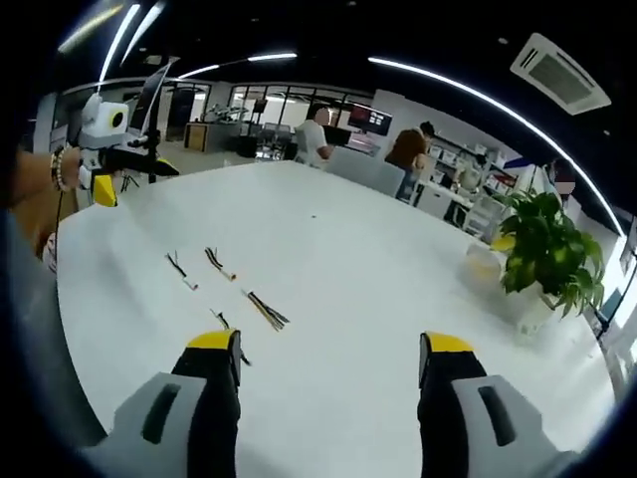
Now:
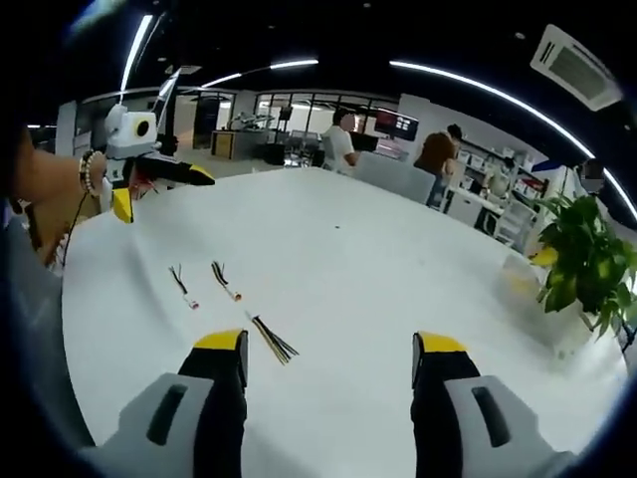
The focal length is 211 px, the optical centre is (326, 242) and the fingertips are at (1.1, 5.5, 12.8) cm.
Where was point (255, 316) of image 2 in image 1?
[249, 292]
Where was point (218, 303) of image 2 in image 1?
[215, 284]
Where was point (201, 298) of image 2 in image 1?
[199, 280]
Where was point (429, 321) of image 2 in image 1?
[404, 305]
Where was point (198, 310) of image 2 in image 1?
[197, 291]
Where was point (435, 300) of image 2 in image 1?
[405, 282]
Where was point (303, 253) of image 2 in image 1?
[285, 240]
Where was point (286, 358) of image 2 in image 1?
[280, 326]
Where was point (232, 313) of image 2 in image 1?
[228, 292]
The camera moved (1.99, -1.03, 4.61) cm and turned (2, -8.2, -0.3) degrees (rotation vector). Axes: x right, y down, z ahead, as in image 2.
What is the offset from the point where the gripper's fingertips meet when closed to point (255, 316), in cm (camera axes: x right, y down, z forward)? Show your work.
Same point in image 1: (249, 292)
Lens distortion: small
Corrected for the turn = (249, 292) rotated by (-2, 8.2, 0.3) degrees = (281, 297)
Shift in x = 281 − 255 = 26 px
Pixels from centre = 281 − 326 = -45 px
Depth = (focal length × move right − pixels from centre × move ahead) ÷ shift = (211 × 1.99 − (-45) × 4.61) ÷ 26 = (419.89 − (-207.45)) ÷ 26 = 627.34 ÷ 26 = 24.1 cm
Right of the camera ≈ -8.9 cm
Down from the camera ≈ 9.1 cm
From the fingertips = (right, down, depth) − fingertips = (-8.9, 9.1, 24.1) − (1.1, 5.5, 12.8) = (-10.0, 3.6, 11.3) cm
Between the fingers? no
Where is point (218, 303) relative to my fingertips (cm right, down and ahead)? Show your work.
Same point in image 1: (215, 284)
Lens distortion: significant, but it mostly cancels in the depth
Corrected for the turn = (215, 284) rotated by (-2, 8.2, 0.3) degrees = (250, 288)
Shift in x = 250 − 218 = 32 px
Pixels from centre = 250 − 326 = -76 px
Depth = (focal length × move right − pixels from centre × move ahead) ÷ shift = (211 × 1.99 − (-76) × 4.61) ÷ 32 = (419.89 − (-350.36)) ÷ 32 = 770.25 ÷ 32 = 24.1 cm
Right of the camera ≈ -14.0 cm
Down from the camera ≈ 7.9 cm
From the fingertips = (right, down, depth) − fingertips = (-14.0, 7.9, 24.1) − (1.1, 5.5, 12.8) = (-15.1, 2.4, 11.3) cm
Between the fingers? no
